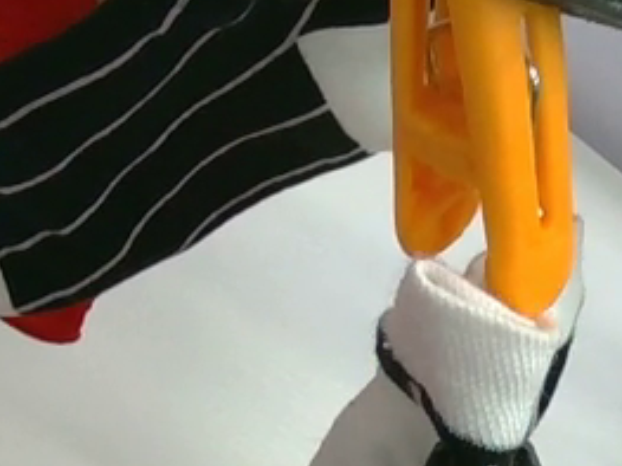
What depth does the camera see the orange clip seen at 478,86 at in centimetres?

10.5

Judging by depth only, is the surface at 256,83 nearer to the viewer than the surface at 528,251? (yes/no)

no

How far is the surface at 133,166 from where the picture was taken in centimetres?

24.1

What distance separates the surface at 488,86 from the camera in centimetres?

10.5

From this vantage point, how far off is the surface at 611,211 in centimetres?

72.8

Could you estimate how far the surface at 17,386 is from the camera in centimetres?

44.9

camera to the surface at 178,429 distance pls
Use centimetres.

46.6

